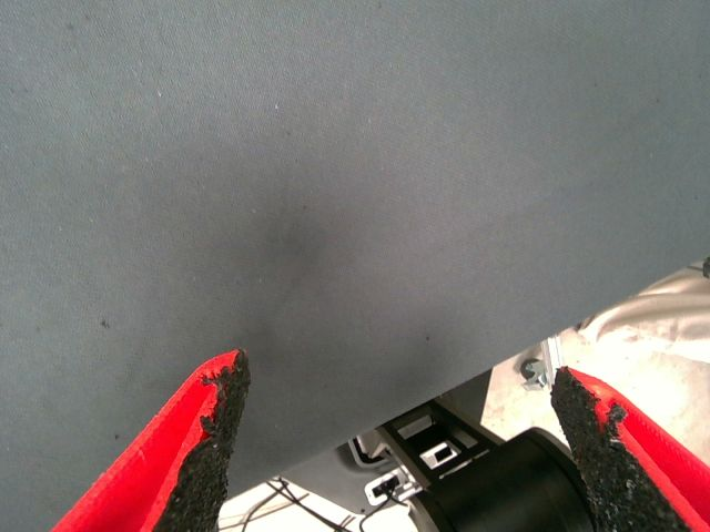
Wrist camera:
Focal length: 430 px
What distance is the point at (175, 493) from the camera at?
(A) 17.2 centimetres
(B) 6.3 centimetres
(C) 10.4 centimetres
(B)
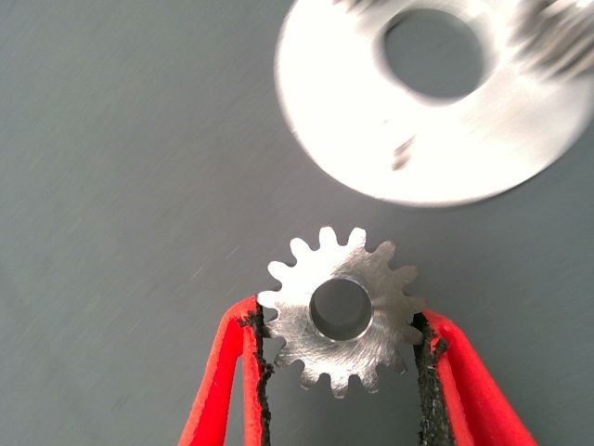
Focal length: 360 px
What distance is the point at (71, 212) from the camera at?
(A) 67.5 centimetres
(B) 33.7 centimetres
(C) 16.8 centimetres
(C)
